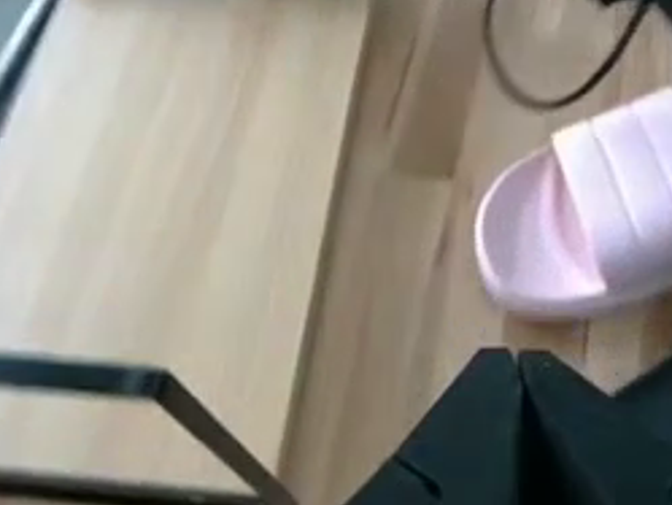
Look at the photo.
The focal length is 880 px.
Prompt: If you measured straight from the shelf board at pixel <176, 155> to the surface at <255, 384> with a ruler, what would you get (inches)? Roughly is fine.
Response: 6 in

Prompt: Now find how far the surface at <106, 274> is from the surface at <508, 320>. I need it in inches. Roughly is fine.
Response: 8 in

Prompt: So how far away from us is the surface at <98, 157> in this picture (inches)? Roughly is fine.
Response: 20 in

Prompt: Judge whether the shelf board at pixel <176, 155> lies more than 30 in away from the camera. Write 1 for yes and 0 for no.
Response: 0

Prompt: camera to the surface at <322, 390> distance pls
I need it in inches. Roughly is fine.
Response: 18 in

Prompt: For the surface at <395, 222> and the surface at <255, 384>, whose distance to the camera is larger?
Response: the surface at <395, 222>

